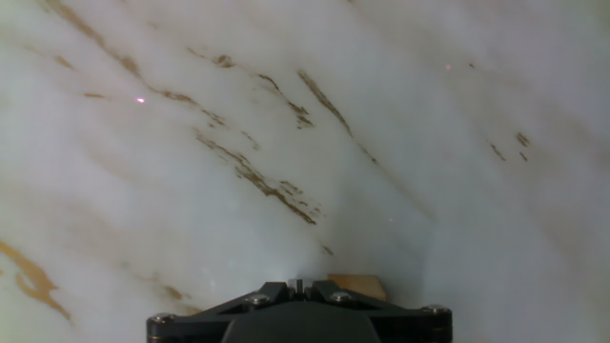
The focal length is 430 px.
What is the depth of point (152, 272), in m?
0.257
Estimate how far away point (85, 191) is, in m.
0.250
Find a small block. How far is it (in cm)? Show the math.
Pixel: (360, 284)
Edges: (330, 274), (384, 289)
Size in the image = √((384 - 330)² + (289 - 274)²) = 56 px
Physical size ≈ 3.3 cm
Distance = focal length · physical size / size in the image = 430 · 3.3 / 56 = 25.3 cm
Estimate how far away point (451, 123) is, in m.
0.259
